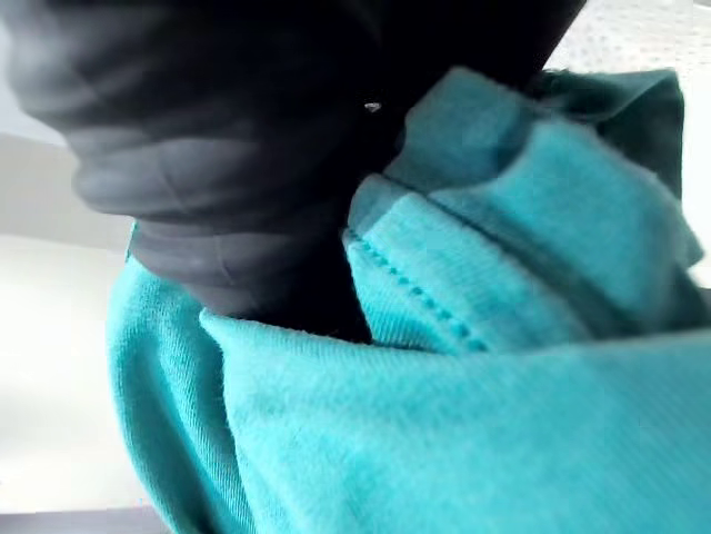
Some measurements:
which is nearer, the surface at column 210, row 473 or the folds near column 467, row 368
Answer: folds near column 467, row 368
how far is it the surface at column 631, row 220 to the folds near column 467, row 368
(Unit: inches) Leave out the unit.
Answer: 1.3
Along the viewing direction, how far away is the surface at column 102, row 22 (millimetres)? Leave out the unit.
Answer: 32
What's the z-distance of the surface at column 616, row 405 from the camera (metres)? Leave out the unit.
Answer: 0.041
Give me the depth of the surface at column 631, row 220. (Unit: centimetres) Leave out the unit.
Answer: 4.8
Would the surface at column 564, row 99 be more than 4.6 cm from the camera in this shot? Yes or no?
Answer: yes
